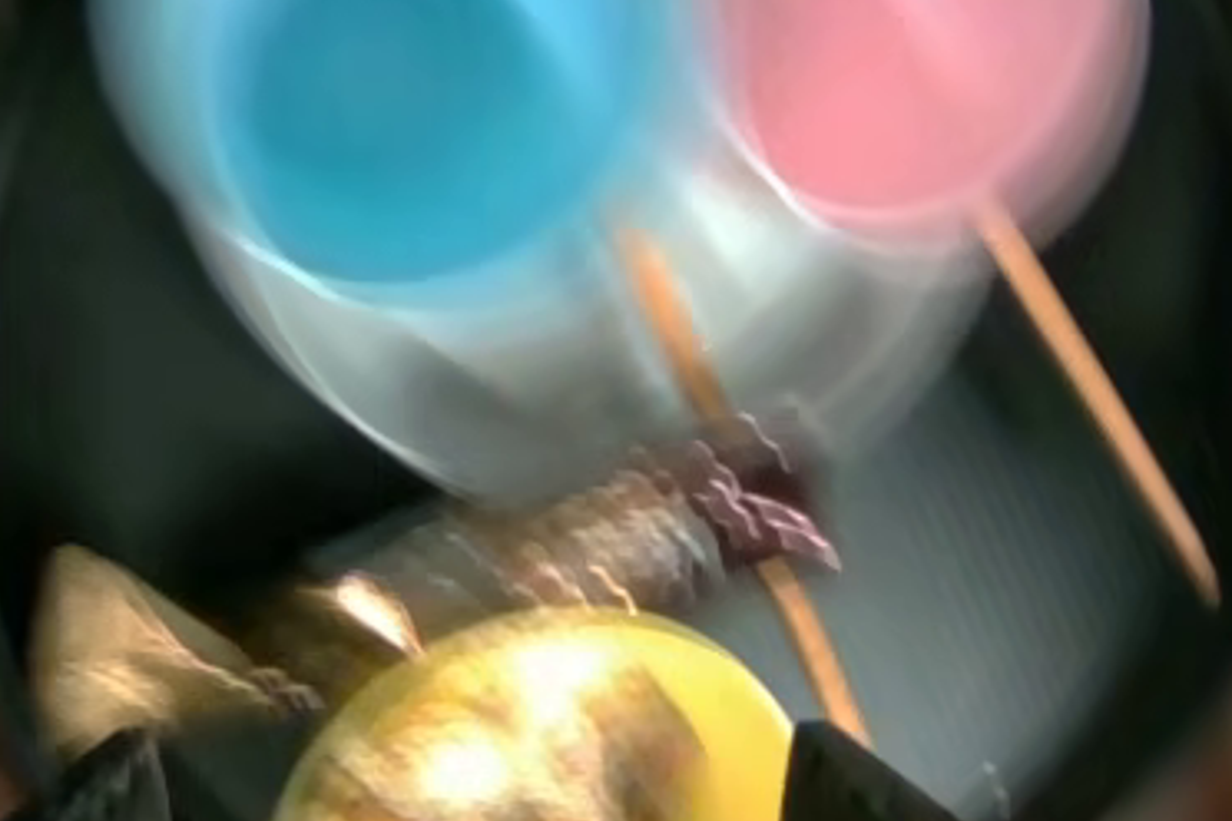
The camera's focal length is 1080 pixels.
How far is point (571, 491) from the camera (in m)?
0.254
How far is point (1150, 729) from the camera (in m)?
0.309
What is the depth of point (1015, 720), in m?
0.314
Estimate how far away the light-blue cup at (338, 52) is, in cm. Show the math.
Physical span ≈ 13.1 cm
Edges: (97, 52), (697, 52)
Span in the image = 697 − 97 = 600 px
Distance = focal length × physical span ÷ span in the image = 1080 × 13.1 ÷ 600 = 23.6 cm
